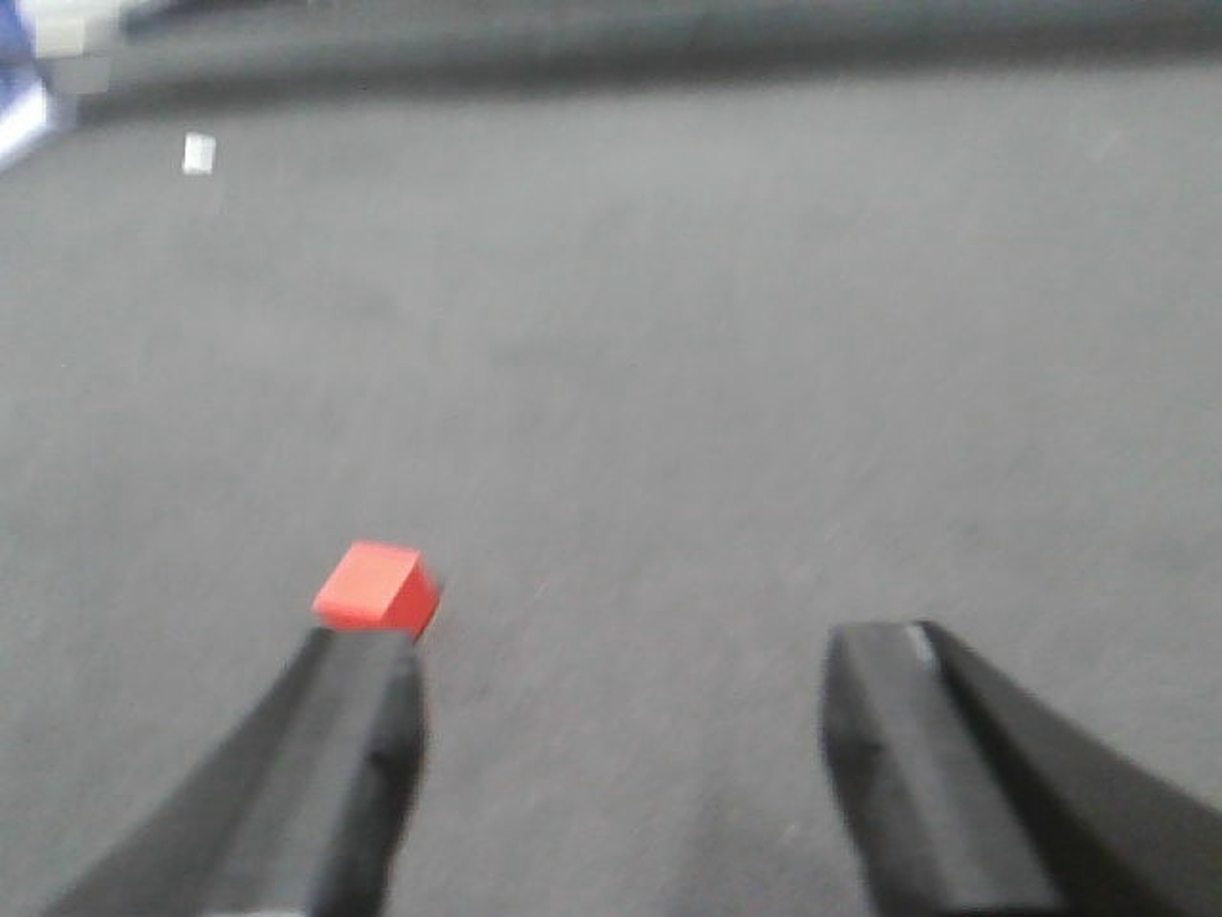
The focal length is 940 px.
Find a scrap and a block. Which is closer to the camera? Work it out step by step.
Scrap: at (197, 153), depth ≈ 94.9 cm
Block: at (377, 587), depth ≈ 41.9 cm
Compare the depths: 41.9 < 94.9
Closer to the camera: block
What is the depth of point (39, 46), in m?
1.10
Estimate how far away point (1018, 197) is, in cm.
66.0
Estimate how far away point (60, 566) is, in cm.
50.6
